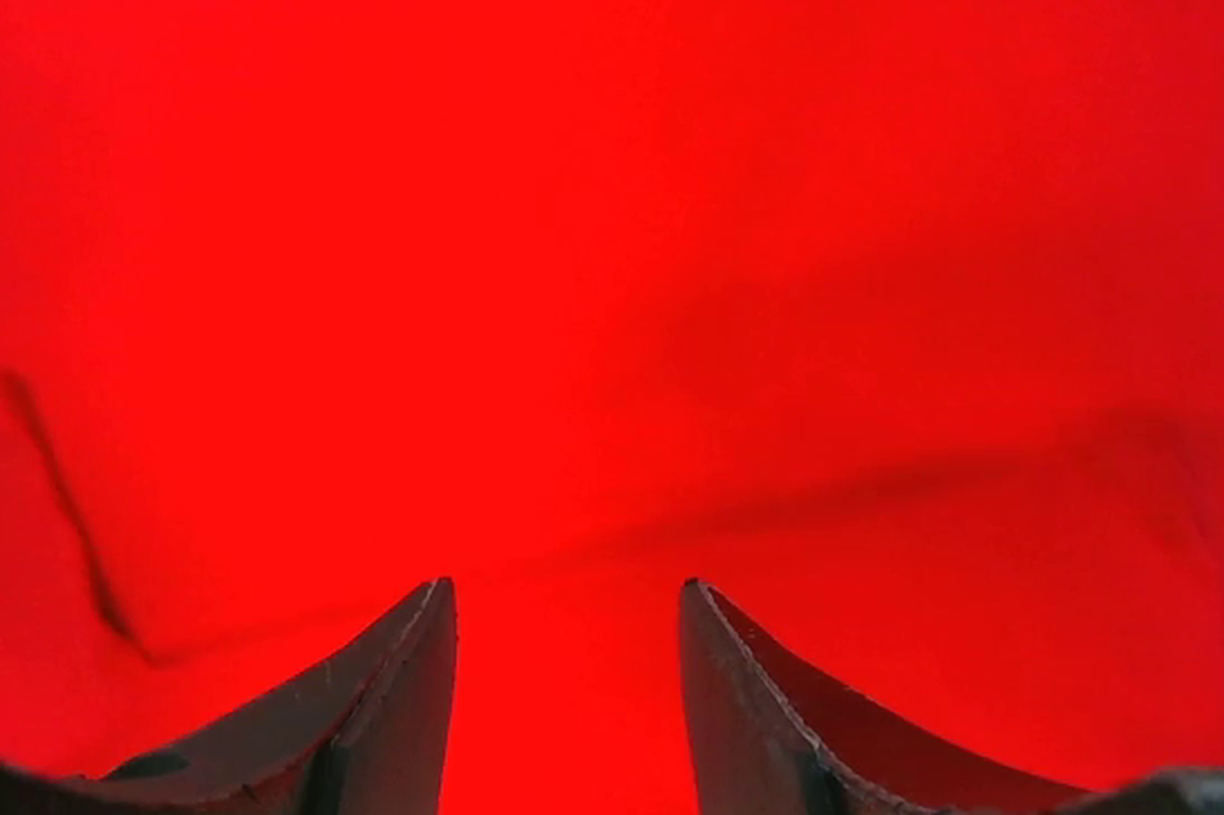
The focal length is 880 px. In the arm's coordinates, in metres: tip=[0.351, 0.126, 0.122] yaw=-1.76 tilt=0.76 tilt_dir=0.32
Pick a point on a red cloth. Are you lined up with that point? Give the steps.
Red cloth: pixel (582, 276)
Where the gripper would land if lowered straight down: (731, 476)
Gap right in the picture ≈ -0.043 m
Gap up in the picture ≈ 0.054 m
Picture right, in the arm's axes = (cos(yaw), sin(yaw)) = (cos(-1.76), sin(-1.76)) = (-0.188, -0.982)
Picture up, in the arm's axes = (-sin(yaw), cos(yaw)) = (0.982, -0.188)
Move = gap right * picture right + gap up * picture up = -0.043 * (-0.188, -0.982) + 0.054 * (0.982, -0.188) = (0.061, 0.032) m
Target = tip + move = (0.351, 0.126) + (0.061, 0.032) = (0.412, 0.158) m
Distance to move = sqrt(0.061^2 + 0.032^2) = 0.069 m
Lined up (within 0.02 m)? 0.069 >= 0.02, so no
